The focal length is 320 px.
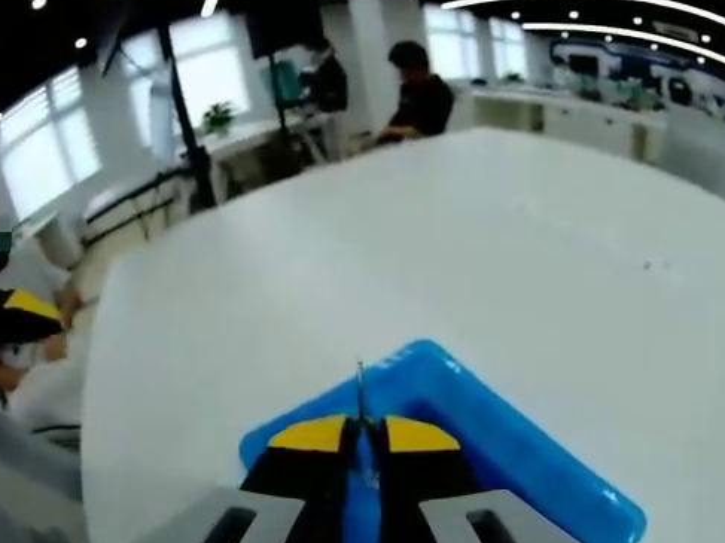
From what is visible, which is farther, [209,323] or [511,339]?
[209,323]

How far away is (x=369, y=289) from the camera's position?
1.046ft

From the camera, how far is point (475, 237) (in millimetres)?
371

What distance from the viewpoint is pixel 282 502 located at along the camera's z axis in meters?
0.051

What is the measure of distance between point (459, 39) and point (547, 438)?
5618 mm

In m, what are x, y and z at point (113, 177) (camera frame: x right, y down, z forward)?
(-2.979, -1.099, 2.787)

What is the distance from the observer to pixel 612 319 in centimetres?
22.1

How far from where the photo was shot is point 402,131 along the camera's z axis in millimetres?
1699

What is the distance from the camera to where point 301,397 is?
219 mm

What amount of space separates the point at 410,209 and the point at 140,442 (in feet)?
1.465

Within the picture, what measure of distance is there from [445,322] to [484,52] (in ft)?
19.316

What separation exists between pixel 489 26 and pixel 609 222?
234.59 inches

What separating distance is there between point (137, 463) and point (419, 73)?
194.4 centimetres

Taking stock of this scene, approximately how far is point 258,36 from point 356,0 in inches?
93.43

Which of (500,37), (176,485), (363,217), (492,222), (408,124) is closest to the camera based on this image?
(176,485)

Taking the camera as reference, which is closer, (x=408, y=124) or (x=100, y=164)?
(x=408, y=124)

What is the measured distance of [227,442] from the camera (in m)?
0.189

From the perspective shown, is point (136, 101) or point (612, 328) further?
point (136, 101)

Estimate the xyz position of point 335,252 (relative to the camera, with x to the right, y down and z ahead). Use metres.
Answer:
(-0.033, -0.024, 0.389)

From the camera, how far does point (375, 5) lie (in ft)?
8.506

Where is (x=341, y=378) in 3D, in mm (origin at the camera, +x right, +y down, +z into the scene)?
(-16, 82, 231)

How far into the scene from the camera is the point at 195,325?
0.306m

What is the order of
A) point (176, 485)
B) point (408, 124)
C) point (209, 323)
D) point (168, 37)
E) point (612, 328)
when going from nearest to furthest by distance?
point (176, 485), point (612, 328), point (209, 323), point (168, 37), point (408, 124)
